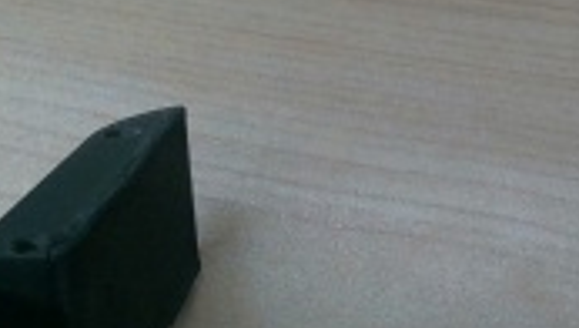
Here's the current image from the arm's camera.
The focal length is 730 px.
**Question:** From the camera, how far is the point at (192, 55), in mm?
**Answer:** 125 mm

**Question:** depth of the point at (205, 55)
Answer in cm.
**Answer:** 12 cm

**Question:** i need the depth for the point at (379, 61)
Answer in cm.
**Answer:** 12 cm

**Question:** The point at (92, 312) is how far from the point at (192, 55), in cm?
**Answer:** 6 cm

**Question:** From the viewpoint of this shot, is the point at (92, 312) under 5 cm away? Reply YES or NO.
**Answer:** NO

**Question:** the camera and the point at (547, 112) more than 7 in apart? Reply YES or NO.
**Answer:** NO

